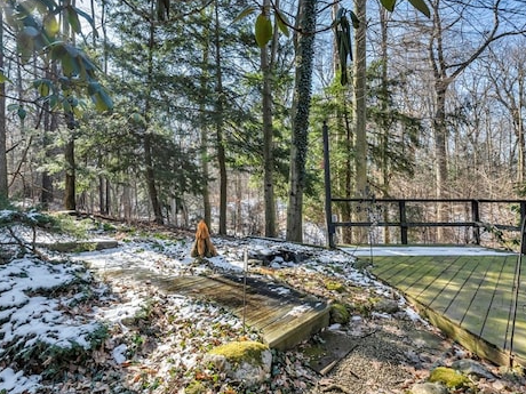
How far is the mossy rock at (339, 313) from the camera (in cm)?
273.0
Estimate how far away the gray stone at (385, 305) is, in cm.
296.2
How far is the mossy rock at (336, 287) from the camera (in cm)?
338.9
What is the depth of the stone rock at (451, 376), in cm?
191.4
